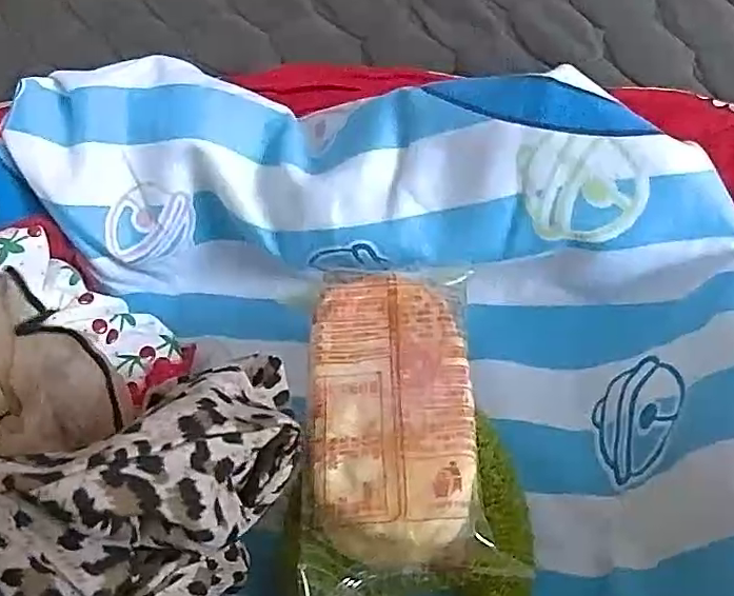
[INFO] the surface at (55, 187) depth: 21 centimetres
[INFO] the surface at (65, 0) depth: 46 centimetres
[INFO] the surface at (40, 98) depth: 21 centimetres
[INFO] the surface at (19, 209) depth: 22 centimetres
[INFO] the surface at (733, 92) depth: 39 centimetres
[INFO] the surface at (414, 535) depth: 12 centimetres
